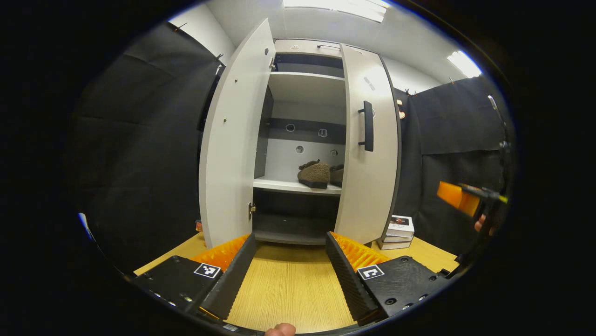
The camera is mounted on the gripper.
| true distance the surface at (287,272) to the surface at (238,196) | 35.1 centimetres |
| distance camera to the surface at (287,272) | 39.9 centimetres |
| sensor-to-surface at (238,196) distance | 33.8 centimetres |
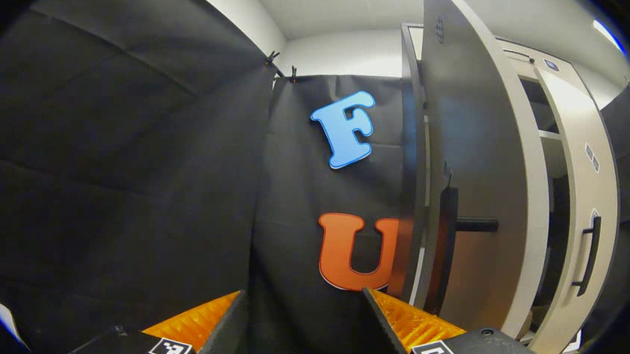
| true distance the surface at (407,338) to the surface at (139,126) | 59.6 centimetres |
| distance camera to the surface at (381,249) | 79.2 centimetres |
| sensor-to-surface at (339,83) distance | 105.6 centimetres |
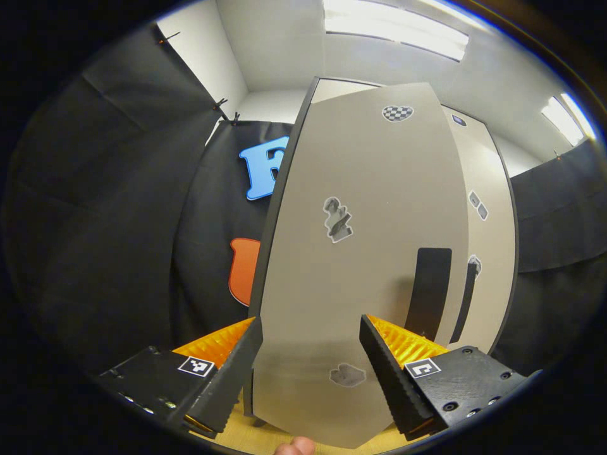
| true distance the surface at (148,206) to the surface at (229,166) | 46.1 centimetres |
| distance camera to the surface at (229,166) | 90.5 centimetres |
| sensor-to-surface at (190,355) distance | 7.4 centimetres |
